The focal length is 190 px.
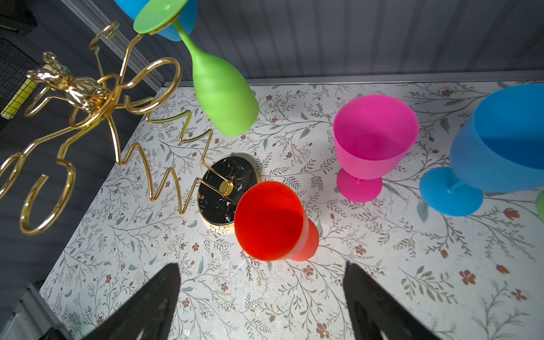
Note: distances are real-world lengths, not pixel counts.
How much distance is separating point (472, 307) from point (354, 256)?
0.137m

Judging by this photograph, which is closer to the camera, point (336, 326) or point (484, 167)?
point (484, 167)

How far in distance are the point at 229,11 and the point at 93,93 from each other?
380mm

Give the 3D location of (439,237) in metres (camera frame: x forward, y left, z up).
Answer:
(0.280, -0.262, -0.099)

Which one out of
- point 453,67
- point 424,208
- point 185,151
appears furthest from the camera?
point 185,151

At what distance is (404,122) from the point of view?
22.0 cm

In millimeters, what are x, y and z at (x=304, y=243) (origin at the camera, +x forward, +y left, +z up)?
(224, -50, -85)

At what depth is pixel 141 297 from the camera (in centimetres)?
7.1

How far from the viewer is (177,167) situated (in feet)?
1.778

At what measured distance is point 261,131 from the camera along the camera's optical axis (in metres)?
0.484

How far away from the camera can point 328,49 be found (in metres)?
0.440

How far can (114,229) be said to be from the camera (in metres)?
0.530

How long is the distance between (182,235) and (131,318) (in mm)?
420

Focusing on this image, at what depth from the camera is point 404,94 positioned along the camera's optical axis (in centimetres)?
38.8

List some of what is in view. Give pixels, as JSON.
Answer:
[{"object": "wine glass rack", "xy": [88, 94]}, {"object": "green wine glass", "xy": [220, 94]}, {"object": "upright red glass", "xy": [271, 220]}, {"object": "pink glass", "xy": [374, 138]}]

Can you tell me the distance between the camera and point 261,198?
0.256 meters

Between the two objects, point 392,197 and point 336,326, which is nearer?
point 336,326

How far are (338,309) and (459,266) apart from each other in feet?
0.574
